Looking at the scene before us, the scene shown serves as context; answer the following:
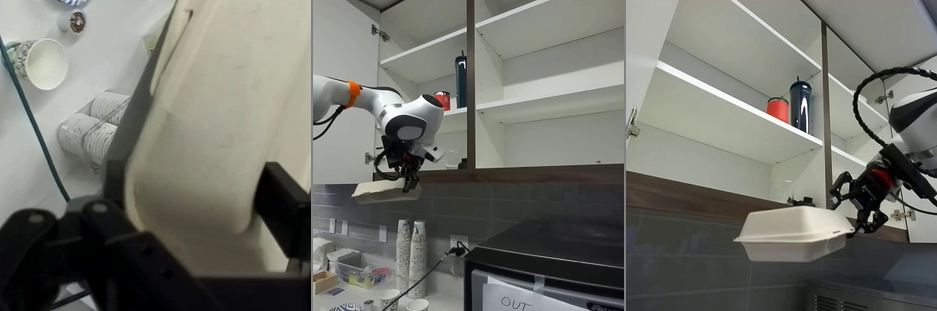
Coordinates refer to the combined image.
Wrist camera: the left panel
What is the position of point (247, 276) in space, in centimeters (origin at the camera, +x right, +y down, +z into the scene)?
(2.2, 2.9, 9.9)

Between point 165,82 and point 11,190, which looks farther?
point 11,190

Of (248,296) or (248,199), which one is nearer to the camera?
(248,296)

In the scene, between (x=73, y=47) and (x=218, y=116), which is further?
(x=73, y=47)

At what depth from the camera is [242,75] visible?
158 millimetres

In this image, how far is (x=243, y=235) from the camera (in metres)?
0.154

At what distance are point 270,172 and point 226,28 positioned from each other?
0.060m

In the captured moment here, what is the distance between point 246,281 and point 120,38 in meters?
0.911

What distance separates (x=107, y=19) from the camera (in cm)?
89.9

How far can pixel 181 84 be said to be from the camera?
0.156m

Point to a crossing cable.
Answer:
(21, 92)

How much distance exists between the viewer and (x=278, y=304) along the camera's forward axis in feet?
0.299

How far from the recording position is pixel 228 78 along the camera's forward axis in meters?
0.157

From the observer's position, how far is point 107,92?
954 mm

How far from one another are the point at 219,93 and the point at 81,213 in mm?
72

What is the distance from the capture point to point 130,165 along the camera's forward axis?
0.495 ft

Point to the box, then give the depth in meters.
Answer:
(244,65), 0.159 meters

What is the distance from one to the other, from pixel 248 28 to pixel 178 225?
0.272 feet

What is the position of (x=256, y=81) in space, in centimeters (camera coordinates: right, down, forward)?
(3.9, -2.9, 15.8)
